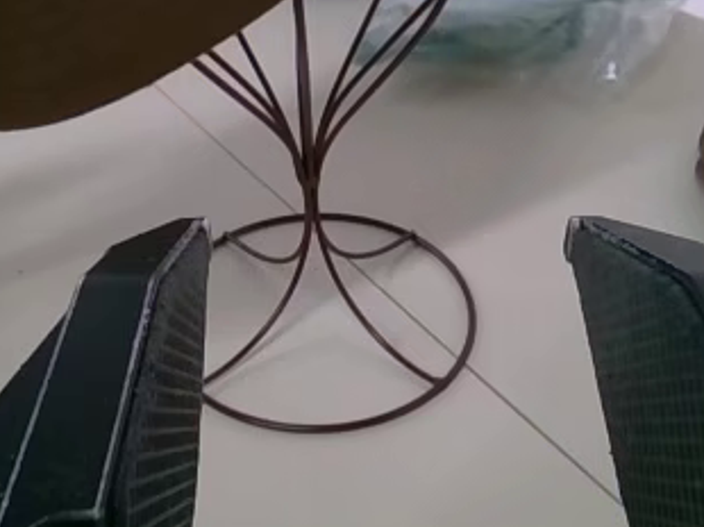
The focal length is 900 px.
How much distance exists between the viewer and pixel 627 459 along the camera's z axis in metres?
0.09

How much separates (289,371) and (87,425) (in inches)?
14.48

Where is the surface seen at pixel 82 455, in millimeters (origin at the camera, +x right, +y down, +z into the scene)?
(-19, 13, 62)

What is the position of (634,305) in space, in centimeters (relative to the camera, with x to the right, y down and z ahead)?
(2.6, 0.4, 8.9)

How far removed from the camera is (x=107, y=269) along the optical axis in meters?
0.08

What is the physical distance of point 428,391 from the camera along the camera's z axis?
1.366 ft

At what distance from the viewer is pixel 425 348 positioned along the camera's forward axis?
1.454 ft

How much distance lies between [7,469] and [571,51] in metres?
0.62

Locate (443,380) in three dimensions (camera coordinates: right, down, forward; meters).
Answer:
(0.041, 0.053, 0.422)

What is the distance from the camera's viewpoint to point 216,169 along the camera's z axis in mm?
557

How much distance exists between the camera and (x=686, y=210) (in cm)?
53.6

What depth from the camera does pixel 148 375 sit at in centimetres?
7.0

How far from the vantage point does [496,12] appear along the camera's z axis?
59.4 centimetres

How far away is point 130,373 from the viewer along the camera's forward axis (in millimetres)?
68
